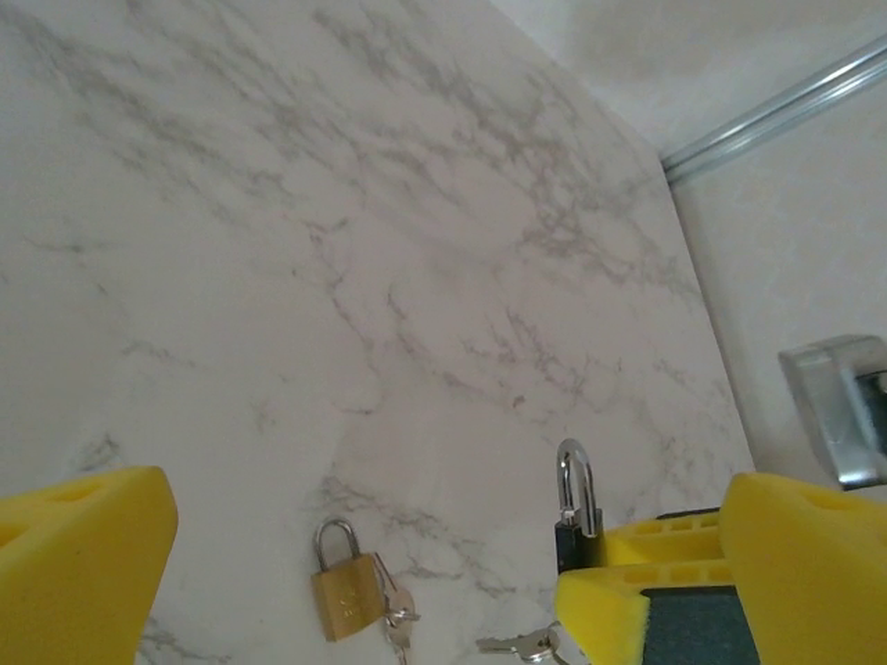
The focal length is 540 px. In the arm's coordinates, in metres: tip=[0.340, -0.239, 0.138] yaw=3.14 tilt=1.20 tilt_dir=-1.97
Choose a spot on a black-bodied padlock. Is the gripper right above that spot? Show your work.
Black-bodied padlock: at (580, 525)
Going straight down, the gripper lands at: (172, 557)
Offset right in the picture ≈ 0.102 m
Offset up in the picture ≈ 0.013 m
Picture right, in the arm's axes = (cos(yaw), sin(yaw)) = (cos(3.14), sin(3.14)) = (-1.000, 0.002)
Picture up, in the arm's axes = (-sin(yaw), cos(yaw)) = (-0.002, -1.000)
Move = offset right * picture right + offset up * picture up = 0.102 * (-1.000, 0.002) + 0.013 * (-0.002, -1.000) = (-0.102, -0.013) m
Target = tip + move = (0.340, -0.239) + (-0.102, -0.013) = (0.238, -0.252) m
Distance to move = sqrt((-0.102)^2 + (-0.013)^2) = 0.103 m
Lined up (within 0.02 m)? 0.103 >= 0.02, so no
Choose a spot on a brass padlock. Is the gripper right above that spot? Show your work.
Brass padlock: at (349, 599)
Going straight down, the gripper lands at: (172, 557)
Offset right in the picture ≈ 0.063 m
Offset up in the picture ≈ -0.009 m
Picture right, in the arm's axes = (cos(yaw), sin(yaw)) = (cos(3.14), sin(3.14)) = (-1.000, 0.002)
Picture up, in the arm's axes = (-sin(yaw), cos(yaw)) = (-0.002, -1.000)
Move = offset right * picture right + offset up * picture up = 0.063 * (-1.000, 0.002) + (-0.009) * (-0.002, -1.000) = (-0.063, 0.009) m
Target = tip + move = (0.340, -0.239) + (-0.063, 0.009) = (0.277, -0.230) m
Distance to move = sqrt((-0.063)^2 + 0.009^2) = 0.064 m
Lined up (within 0.02 m)? 0.064 >= 0.02, so no
